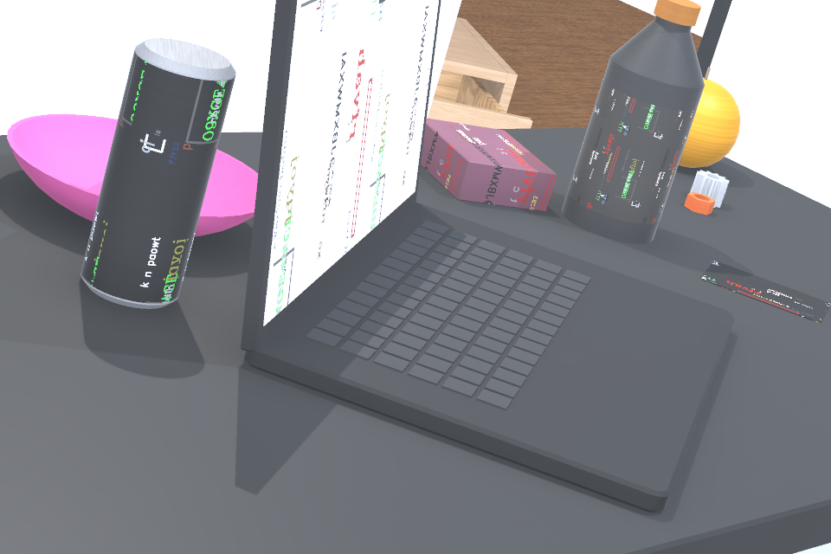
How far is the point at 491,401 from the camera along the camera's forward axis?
1.079m

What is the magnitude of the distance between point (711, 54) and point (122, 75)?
8.726 ft

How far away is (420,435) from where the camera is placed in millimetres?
1045

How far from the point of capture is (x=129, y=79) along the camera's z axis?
1071 mm

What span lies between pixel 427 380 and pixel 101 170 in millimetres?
296

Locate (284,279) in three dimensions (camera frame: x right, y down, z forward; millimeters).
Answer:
(-68, 1, 1089)

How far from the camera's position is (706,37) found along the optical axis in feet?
13.896

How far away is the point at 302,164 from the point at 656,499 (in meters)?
0.248

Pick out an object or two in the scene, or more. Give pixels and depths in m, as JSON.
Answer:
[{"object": "nut", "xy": [699, 203], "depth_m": 1.585}, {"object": "laptop", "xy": [447, 281], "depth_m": 1.236}]

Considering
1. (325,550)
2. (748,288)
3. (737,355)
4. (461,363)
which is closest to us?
(325,550)

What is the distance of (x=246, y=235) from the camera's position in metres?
1.254

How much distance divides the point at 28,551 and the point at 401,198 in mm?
540

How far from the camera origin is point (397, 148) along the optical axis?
1290 mm

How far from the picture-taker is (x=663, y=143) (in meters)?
1.439

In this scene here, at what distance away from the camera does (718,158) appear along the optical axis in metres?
1.695

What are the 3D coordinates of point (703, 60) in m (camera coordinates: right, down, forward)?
(0.581, -0.438, 4.244)

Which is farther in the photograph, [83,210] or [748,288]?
[748,288]

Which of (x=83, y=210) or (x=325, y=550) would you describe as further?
(x=83, y=210)
